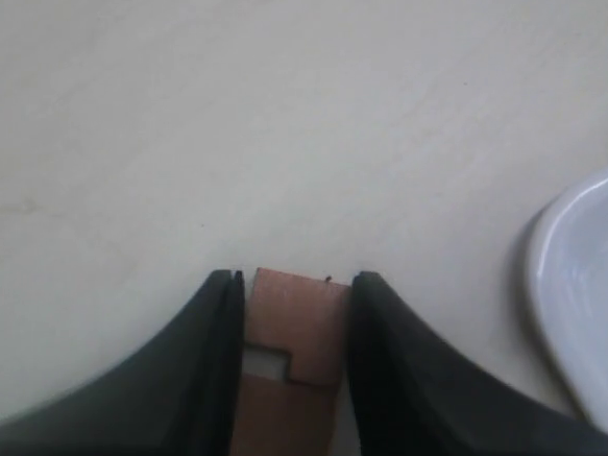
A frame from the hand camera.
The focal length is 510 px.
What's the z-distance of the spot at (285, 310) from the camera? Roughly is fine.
0.12m

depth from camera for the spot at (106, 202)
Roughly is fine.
0.14m

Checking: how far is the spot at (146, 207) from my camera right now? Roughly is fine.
0.14m

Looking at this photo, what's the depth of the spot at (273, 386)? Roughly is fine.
0.12m

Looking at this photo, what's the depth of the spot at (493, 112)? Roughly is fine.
0.14m

